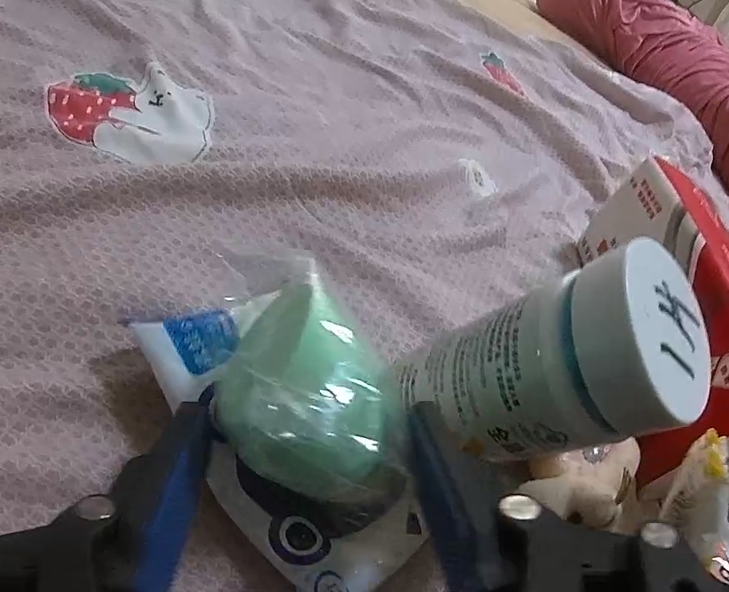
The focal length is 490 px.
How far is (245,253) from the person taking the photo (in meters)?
0.182

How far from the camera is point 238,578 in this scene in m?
0.116

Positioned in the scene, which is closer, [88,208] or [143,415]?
[143,415]

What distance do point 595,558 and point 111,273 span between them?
0.156 m

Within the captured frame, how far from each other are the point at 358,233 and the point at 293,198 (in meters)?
0.033

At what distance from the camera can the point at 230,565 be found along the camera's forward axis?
0.118 meters

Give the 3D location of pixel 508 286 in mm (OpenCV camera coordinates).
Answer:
(77, -5, 256)

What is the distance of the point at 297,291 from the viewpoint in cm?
12.1

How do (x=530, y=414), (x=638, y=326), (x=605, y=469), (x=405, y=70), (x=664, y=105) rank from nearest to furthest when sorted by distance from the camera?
(x=638, y=326)
(x=530, y=414)
(x=605, y=469)
(x=405, y=70)
(x=664, y=105)

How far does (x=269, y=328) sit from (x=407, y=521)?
0.240ft

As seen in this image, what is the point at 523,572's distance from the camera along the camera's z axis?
0.065 metres

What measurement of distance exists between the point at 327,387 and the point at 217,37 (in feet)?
0.965

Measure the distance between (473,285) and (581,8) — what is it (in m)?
1.077

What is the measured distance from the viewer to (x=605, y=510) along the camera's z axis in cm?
14.3

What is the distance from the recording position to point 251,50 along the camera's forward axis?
30.8 centimetres

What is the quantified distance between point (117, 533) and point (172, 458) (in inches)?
0.87

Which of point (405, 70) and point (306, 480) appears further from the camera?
point (405, 70)

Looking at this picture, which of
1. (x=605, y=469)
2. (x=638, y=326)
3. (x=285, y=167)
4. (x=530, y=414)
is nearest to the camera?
(x=638, y=326)

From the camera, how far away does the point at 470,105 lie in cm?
38.5

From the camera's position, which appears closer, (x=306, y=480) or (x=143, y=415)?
(x=306, y=480)

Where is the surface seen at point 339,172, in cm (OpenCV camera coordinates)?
(-1.1, -5.8, 22.8)

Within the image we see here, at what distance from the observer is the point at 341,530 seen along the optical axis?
12.7 cm

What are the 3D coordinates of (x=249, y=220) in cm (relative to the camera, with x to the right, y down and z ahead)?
(-4.5, -3.0, 19.1)
